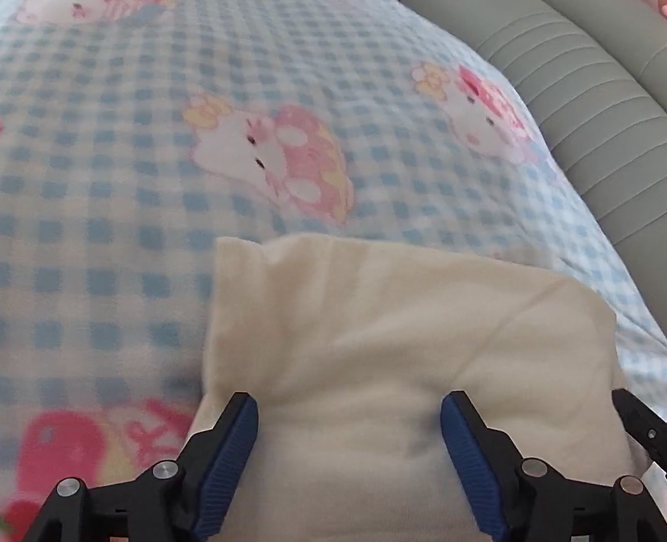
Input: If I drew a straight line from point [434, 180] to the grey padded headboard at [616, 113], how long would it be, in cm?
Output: 48.3
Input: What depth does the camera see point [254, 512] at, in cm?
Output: 9.4
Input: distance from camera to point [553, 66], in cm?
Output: 53.5
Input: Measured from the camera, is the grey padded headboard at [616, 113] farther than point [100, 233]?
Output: yep
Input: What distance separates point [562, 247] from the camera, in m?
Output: 0.322
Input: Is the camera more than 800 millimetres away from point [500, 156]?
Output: nope
